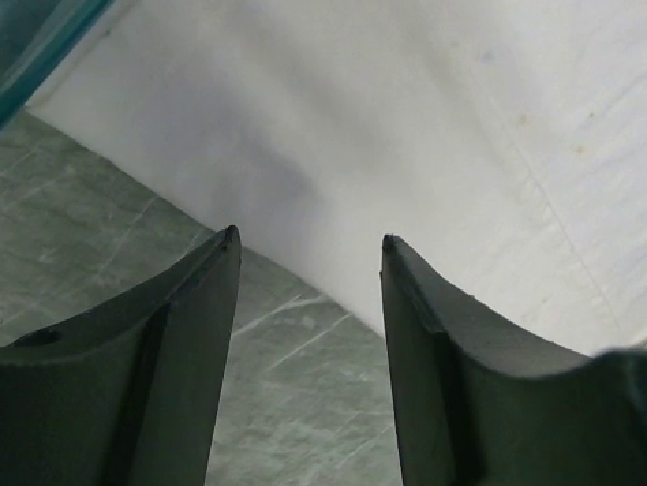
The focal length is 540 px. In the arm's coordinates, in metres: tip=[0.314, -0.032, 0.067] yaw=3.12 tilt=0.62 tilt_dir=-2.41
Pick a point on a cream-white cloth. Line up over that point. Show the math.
Cream-white cloth: pixel (494, 58)
Spot straight below the gripper: (243, 165)
Offset right in the picture: about 0.109 m
Offset up in the picture: about 0.029 m
Picture right, in the arm's axes = (cos(yaw), sin(yaw)) = (cos(3.12), sin(3.12)) = (-1.000, 0.022)
Picture up, in the arm's axes = (-sin(yaw), cos(yaw)) = (-0.022, -1.000)
Move = offset right * picture right + offset up * picture up = 0.109 * (-1.000, 0.022) + 0.029 * (-0.022, -1.000) = (-0.110, -0.027) m
Target = tip + move = (0.314, -0.032) + (-0.110, -0.027) = (0.204, -0.059) m
Length of the move = sqrt((-0.110)^2 + (-0.027)^2) = 0.113 m
Lined up to begin with (within 0.02 m)? 0.113 >= 0.02, so no
